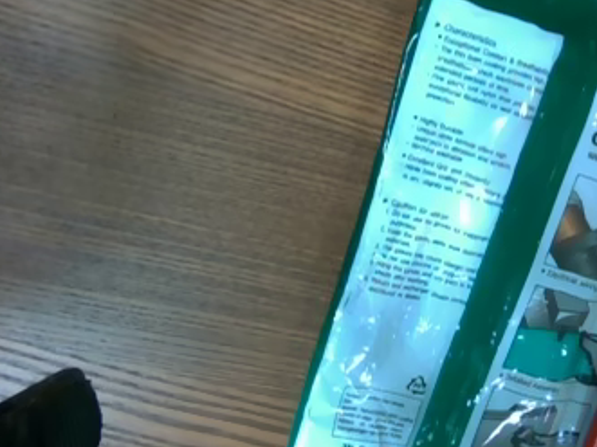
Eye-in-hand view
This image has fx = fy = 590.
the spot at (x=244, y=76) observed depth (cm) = 23
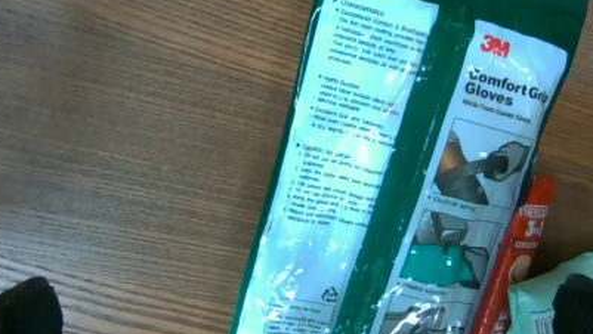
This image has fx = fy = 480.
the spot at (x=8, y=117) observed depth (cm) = 23
